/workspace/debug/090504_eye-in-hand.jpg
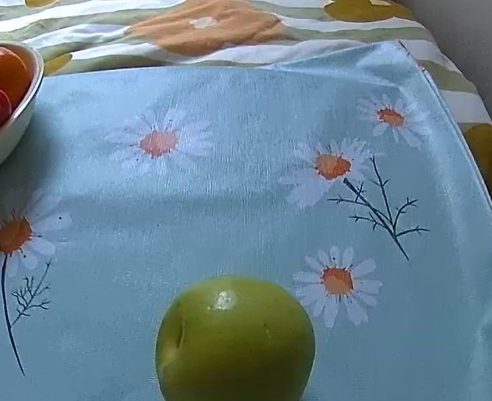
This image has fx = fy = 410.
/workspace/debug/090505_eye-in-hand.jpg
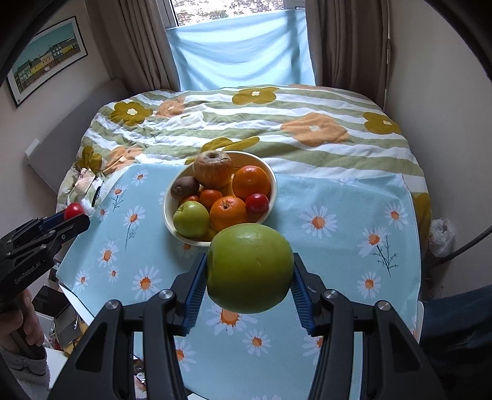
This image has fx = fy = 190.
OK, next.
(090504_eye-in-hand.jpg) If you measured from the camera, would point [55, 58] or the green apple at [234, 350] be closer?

green apple at [234, 350]

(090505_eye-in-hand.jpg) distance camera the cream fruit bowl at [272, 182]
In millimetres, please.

301

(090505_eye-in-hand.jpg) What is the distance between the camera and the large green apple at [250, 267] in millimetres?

98

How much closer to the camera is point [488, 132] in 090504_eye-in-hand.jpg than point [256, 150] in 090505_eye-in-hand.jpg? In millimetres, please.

143

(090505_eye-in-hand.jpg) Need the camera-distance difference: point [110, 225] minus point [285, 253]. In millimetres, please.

251

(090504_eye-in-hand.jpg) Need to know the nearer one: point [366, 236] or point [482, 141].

point [366, 236]

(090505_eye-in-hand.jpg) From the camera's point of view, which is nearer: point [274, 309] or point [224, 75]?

point [274, 309]

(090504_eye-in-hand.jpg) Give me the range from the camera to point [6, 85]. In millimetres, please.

217

